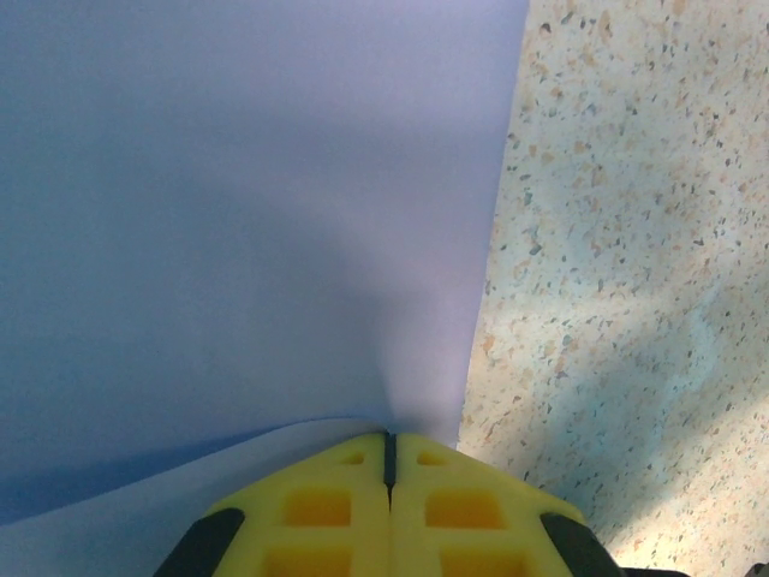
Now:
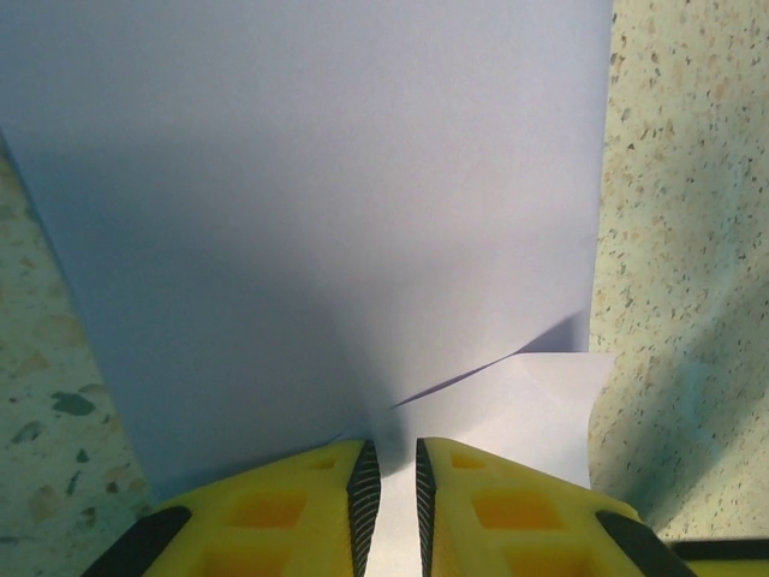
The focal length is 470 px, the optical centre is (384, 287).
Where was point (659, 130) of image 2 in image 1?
[588, 19]
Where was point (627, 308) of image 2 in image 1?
[532, 256]
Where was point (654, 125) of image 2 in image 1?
[581, 9]
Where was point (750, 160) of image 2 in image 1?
[715, 116]
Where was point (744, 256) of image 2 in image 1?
[701, 242]
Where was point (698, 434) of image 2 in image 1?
[628, 460]
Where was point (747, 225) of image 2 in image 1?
[707, 202]
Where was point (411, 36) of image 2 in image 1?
out of view
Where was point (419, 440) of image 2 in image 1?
on the gripper
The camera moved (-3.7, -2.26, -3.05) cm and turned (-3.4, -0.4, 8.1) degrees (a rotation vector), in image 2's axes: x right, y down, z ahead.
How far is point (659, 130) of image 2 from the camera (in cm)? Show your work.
Same point in image 1: (588, 19)
Lens distortion: small
Corrected for the turn = (588, 19) rotated by (3.4, 0.4, -8.1) degrees = (556, -48)
Parallax in y = -48 - 130 = -178 px
Pixels from centre = -48 - 287 = -335 px
Depth = (focal length · move down - pixels from centre · move ahead) / parallax = (470 · (-2.26) - (-335) · (-3.05)) / (-178) = (-1062.2 - 1021.75) / (-178) = -2083.95 / (-178) = 11.7 cm
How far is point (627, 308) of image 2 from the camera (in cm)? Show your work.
Same point in image 1: (532, 256)
Lens distortion: small
Corrected for the turn = (532, 256) rotated by (3.4, 0.4, -8.1) degrees = (529, 207)
Parallax in y = 207 - 308 = -101 px
Pixels from centre = 207 - 287 = -80 px
Depth = (focal length · move down - pixels from centre · move ahead) / parallax = (470 · (-2.26) - (-80) · (-3.05)) / (-101) = (-1062.2 - 244) / (-101) = -1306.2 / (-101) = 12.9 cm
